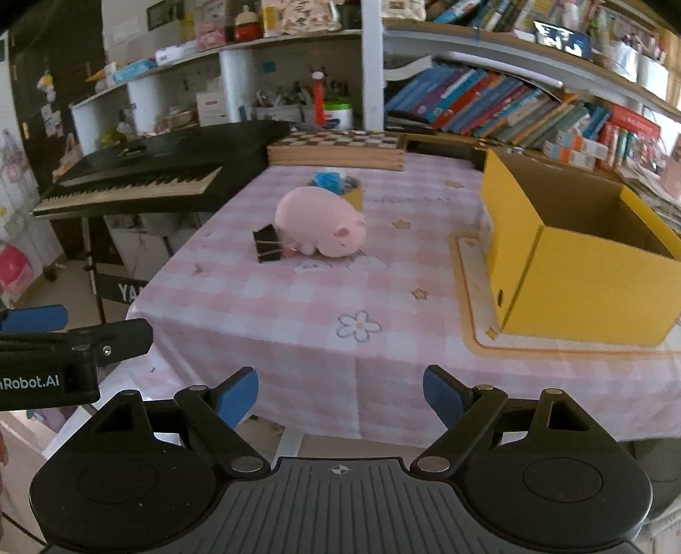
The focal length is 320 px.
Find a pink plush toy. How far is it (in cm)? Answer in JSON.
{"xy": [313, 218], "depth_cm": 33.5}
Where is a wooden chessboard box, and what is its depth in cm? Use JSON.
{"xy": [327, 148], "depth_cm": 58.5}
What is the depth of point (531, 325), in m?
0.260
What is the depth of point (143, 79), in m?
0.741
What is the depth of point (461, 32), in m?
0.494
